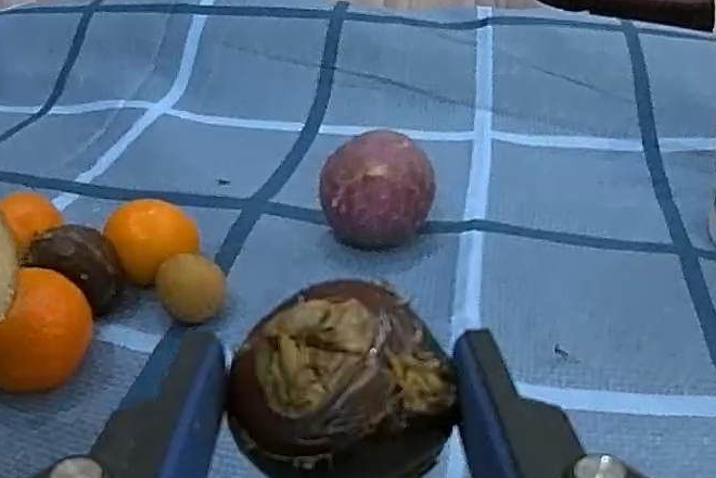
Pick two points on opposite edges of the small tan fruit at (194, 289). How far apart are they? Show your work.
Real span: about 2.8 cm
Endpoints: (154, 289), (227, 289)
Span in the image = 227 - 154 = 73 px
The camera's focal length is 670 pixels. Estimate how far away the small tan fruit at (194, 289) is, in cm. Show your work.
Distance from the camera = focal length * real span / span in the image = 670 * 2.8 / 73 = 25.7 cm
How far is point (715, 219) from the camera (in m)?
0.287
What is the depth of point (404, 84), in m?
0.431
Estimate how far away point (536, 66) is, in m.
0.415
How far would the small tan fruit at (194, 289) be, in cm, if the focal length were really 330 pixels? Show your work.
Distance from the camera = focal length * real span / span in the image = 330 * 2.8 / 73 = 12.7 cm
